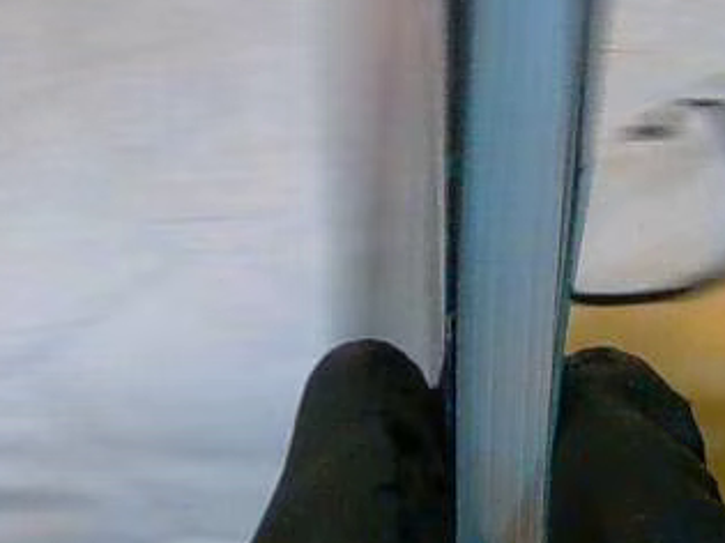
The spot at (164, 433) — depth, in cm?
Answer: about 34.9 centimeters
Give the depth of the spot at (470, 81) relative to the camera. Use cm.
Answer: about 6.8 centimeters
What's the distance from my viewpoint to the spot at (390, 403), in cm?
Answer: about 7.9 centimeters
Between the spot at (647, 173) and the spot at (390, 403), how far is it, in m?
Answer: about 0.274 meters
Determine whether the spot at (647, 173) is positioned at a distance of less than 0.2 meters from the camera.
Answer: no
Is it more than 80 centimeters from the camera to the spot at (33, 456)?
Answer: no
